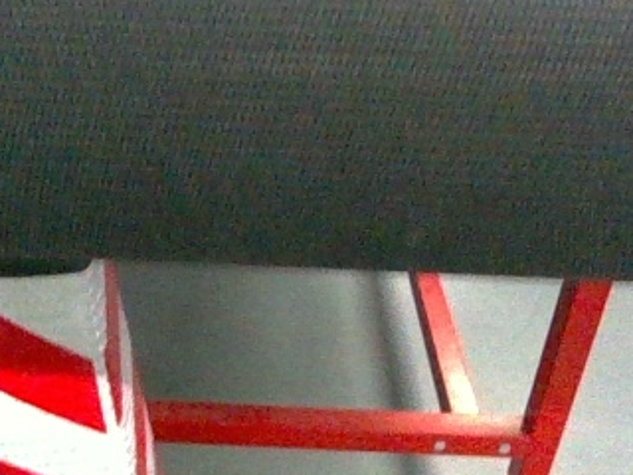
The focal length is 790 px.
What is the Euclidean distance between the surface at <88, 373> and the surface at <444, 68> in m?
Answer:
0.486 metres
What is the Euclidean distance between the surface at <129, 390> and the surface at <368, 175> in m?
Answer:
0.523 metres
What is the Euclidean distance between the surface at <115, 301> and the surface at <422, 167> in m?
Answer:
0.506 metres
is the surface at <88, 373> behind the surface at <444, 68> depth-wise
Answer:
yes
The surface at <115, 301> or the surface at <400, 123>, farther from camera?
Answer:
the surface at <115, 301>
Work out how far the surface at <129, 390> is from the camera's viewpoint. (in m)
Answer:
0.635 metres
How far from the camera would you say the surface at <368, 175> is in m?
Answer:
0.158 metres
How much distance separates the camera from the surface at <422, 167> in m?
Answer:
0.158 metres
